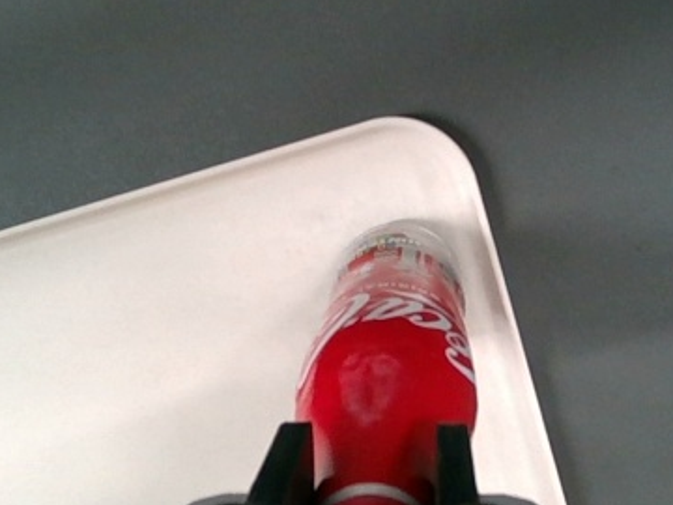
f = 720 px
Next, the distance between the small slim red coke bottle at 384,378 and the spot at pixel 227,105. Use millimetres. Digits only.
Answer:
163
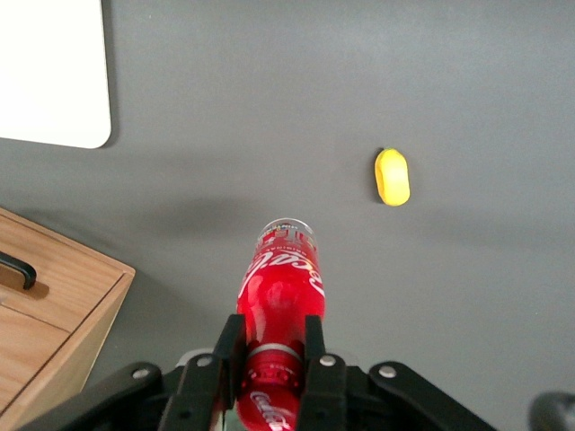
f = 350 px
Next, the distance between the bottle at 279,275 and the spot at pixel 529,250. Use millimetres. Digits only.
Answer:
587
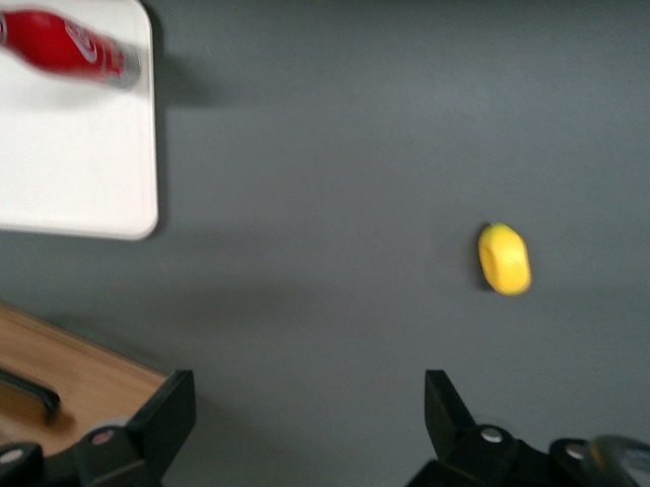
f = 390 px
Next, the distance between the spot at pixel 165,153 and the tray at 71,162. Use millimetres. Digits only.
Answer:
110
